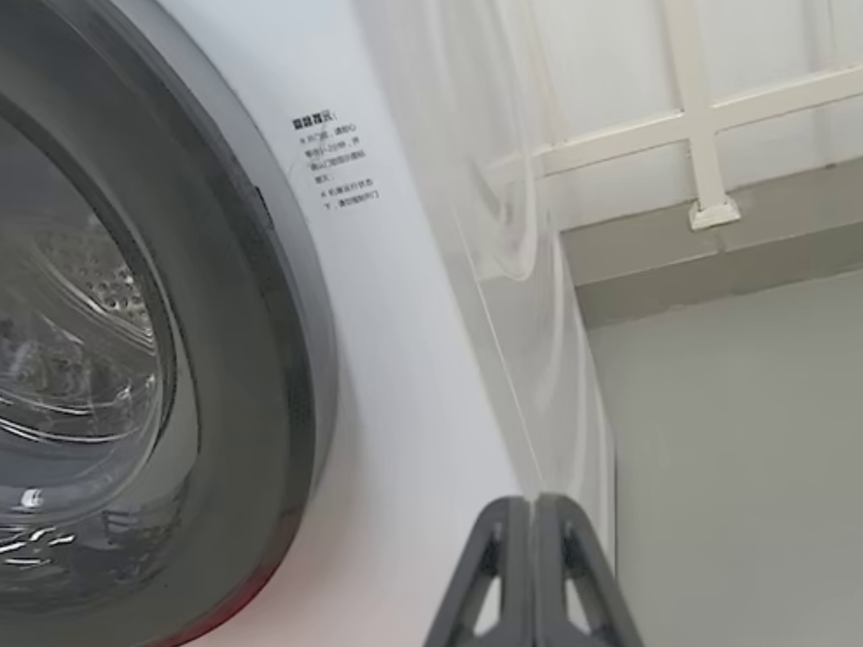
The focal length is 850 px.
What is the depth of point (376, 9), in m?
0.41
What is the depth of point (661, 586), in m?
0.76
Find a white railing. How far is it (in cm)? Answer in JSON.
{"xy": [655, 132], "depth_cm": 119.2}
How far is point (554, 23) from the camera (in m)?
1.19
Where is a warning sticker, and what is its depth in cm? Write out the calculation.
Location: (331, 140)
Edge pixels: (319, 110), (353, 206)
Size in the image = √((353 - 319)² + (206 - 110)²) = 102 px
Physical size ≈ 4.8 cm
Distance from the camera = focal length · physical size / size in the image = 850 · 4.8 / 102 = 40.0 cm
